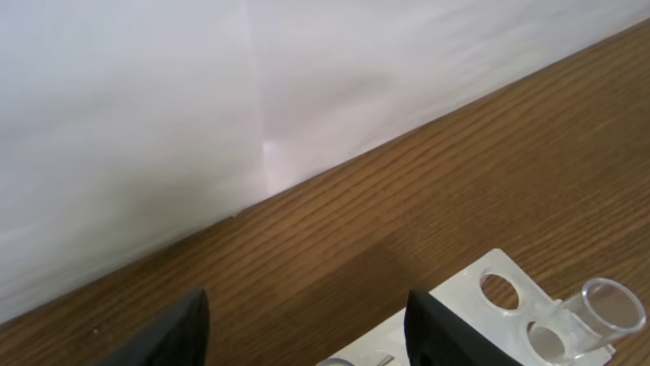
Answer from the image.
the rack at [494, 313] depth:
0.150 m
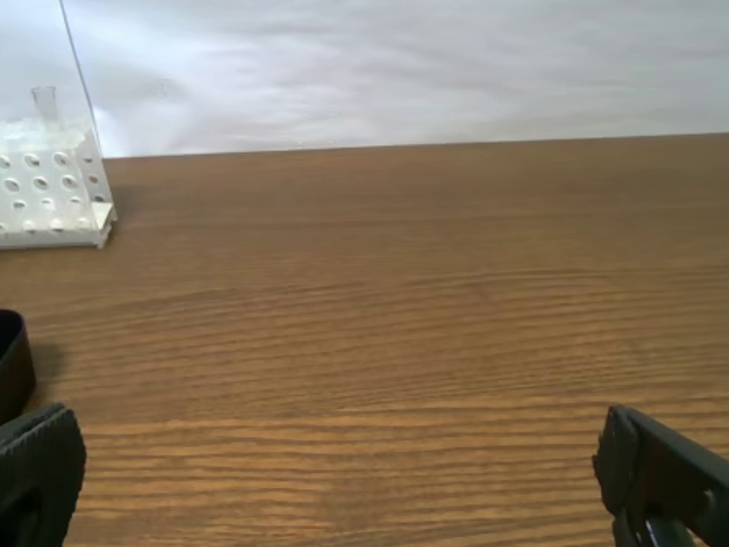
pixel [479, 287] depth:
0.403 m
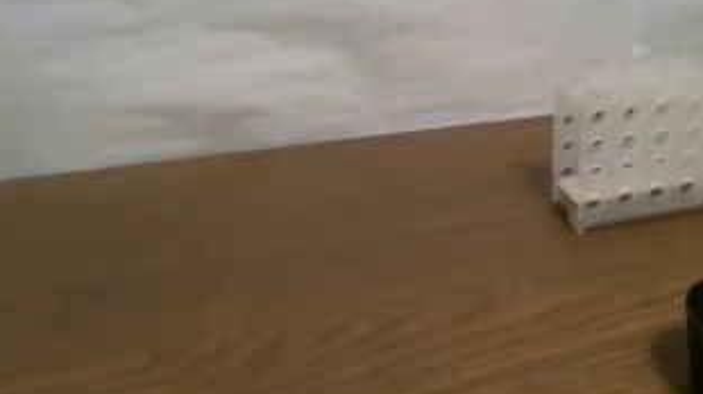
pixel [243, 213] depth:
0.544 m
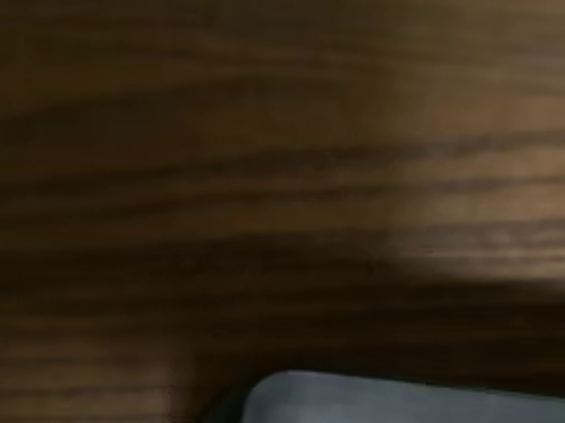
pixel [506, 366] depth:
0.187 m
